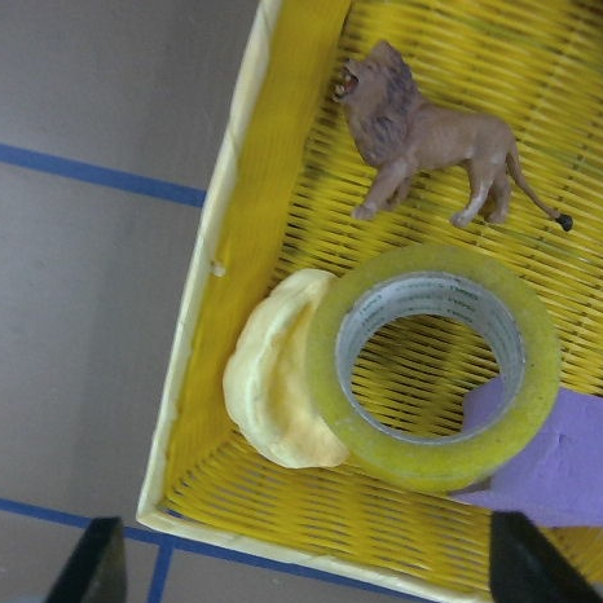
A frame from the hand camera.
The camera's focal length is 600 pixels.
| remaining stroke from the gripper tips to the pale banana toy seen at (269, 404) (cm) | 14.0 |
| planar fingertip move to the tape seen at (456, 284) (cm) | right by 7.7 and up by 5.9 |
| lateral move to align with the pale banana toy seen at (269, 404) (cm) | left by 0.8 |
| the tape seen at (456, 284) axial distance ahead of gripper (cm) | 12.1 |
